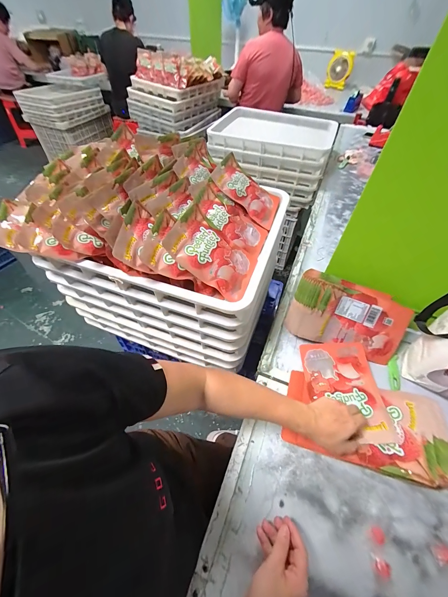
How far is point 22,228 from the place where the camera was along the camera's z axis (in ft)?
1.782

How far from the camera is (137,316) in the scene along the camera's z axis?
2.273 ft

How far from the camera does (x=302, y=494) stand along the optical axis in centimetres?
45.7

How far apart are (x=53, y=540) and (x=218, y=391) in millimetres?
255

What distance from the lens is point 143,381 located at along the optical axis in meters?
0.310

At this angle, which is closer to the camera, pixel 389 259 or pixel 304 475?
pixel 304 475

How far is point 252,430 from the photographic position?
52.2cm

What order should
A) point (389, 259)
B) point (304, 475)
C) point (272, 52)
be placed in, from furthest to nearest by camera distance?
1. point (272, 52)
2. point (389, 259)
3. point (304, 475)

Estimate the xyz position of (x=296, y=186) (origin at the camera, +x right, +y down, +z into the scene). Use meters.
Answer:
(0.378, -0.587, 1.254)

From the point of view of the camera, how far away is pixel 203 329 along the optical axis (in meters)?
0.604

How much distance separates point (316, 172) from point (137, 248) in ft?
3.494

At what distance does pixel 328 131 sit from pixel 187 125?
103.0 centimetres

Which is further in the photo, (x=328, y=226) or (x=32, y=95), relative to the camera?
(x=32, y=95)

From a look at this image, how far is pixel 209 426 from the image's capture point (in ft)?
3.602

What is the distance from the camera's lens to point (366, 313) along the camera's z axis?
59.7 centimetres

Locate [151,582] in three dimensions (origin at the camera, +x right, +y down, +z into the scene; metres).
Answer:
(-0.083, 0.327, 0.275)

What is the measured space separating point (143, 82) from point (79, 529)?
2.179 metres

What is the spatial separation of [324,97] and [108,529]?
2818 millimetres

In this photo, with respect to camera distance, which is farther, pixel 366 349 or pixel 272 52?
pixel 272 52

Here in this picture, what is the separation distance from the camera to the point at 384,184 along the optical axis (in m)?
0.471

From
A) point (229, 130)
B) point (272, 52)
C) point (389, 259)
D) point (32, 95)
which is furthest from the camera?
point (32, 95)

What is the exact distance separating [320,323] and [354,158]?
1201 mm

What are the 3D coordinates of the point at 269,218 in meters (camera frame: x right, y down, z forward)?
(0.137, -0.241, 0.725)
